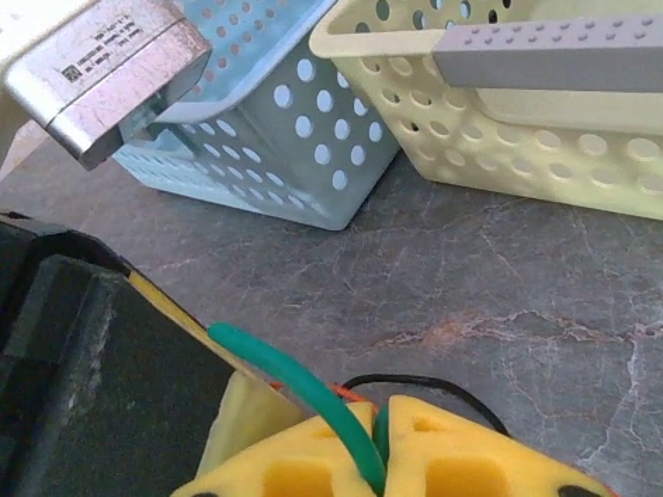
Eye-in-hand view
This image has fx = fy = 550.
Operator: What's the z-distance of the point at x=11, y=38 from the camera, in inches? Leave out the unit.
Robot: 4.8
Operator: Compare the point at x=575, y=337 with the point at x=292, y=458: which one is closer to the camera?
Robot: point at x=292, y=458
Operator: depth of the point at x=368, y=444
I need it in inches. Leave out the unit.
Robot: 2.8
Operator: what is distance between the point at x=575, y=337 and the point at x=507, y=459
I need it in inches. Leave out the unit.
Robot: 4.2
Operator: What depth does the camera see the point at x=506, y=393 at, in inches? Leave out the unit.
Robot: 6.5
